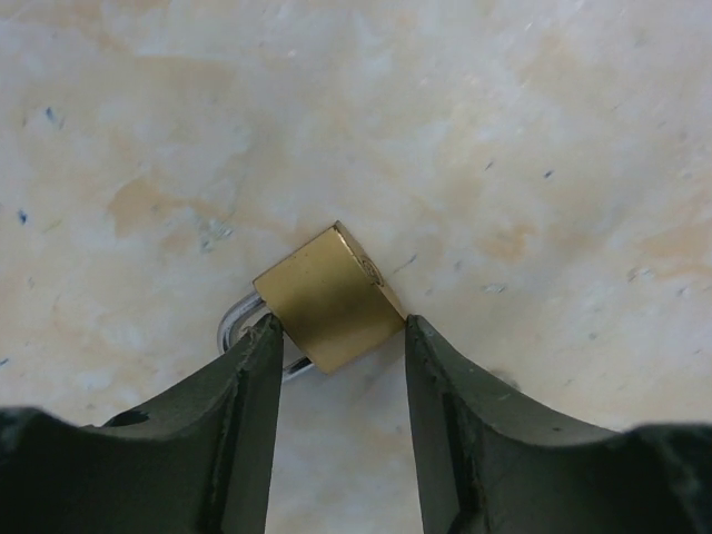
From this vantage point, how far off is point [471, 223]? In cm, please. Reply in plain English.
In this image, the depth of point [471, 223] is roughly 14.2 centimetres.
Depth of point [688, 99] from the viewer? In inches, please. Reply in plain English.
Point [688, 99] sits 5.1 inches from the camera.
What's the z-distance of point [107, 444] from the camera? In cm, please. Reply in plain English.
From the lens, point [107, 444] is about 4.1 centimetres away.
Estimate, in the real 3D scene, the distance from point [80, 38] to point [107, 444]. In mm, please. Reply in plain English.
Taking depth into account, point [80, 38] and point [107, 444] are 133 millimetres apart.
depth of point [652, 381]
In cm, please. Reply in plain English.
In camera coordinates, point [652, 381] has a depth of 15.4 centimetres.
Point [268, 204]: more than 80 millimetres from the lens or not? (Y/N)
Y
